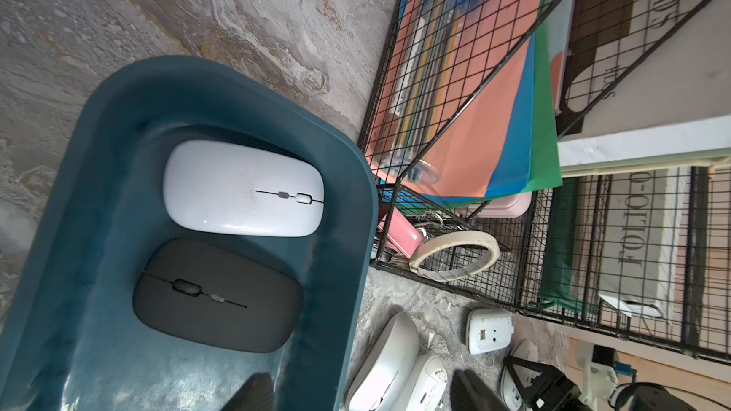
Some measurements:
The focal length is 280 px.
If x-coordinates increased from the right edge toward the left edge, would the tape roll have a higher x-coordinate than the white mouse @ (235, 189)?
(A) no
(B) yes
Answer: A
From the camera's view, would pushing the tape roll on its right side make it slide toward the white mouse @ (235, 189)?
(A) no
(B) yes
Answer: B
Which half of the photo could you skip when looking for the grey mouse @ (207, 296), left or right?
(A) right
(B) left
Answer: A
